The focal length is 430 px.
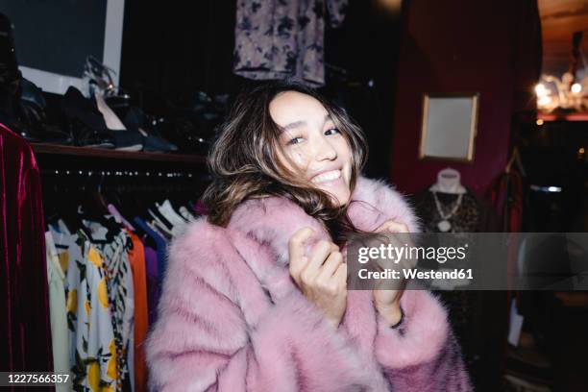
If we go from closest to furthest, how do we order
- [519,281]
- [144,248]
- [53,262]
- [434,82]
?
[53,262] < [144,248] < [519,281] < [434,82]

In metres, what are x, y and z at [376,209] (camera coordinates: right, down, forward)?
(0.20, 0.03, 1.05)

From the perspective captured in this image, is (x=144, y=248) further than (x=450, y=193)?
No

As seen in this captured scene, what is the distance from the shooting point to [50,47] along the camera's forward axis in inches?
58.2

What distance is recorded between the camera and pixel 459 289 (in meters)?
2.16

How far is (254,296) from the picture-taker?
2.68ft

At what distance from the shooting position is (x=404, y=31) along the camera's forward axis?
8.85 feet

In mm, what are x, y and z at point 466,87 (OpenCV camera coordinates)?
(992, -622, 2492)

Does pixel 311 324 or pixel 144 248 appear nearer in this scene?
pixel 311 324

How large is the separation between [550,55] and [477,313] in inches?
49.0

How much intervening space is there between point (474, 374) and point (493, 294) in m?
0.42

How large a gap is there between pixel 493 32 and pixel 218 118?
1.65m

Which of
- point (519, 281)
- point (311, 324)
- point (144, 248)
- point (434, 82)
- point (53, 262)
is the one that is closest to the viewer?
point (311, 324)

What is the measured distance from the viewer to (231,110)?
0.98m

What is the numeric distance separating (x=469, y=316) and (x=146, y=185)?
1.66 m

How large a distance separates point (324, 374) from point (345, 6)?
6.46 feet

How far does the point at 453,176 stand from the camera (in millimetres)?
2295

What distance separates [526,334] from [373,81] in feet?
5.35

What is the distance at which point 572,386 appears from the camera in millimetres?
2107

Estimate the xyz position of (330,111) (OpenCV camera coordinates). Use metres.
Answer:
(0.08, -0.18, 0.94)

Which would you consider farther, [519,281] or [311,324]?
[519,281]

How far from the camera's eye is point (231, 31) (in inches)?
83.9

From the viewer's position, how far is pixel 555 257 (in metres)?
1.70
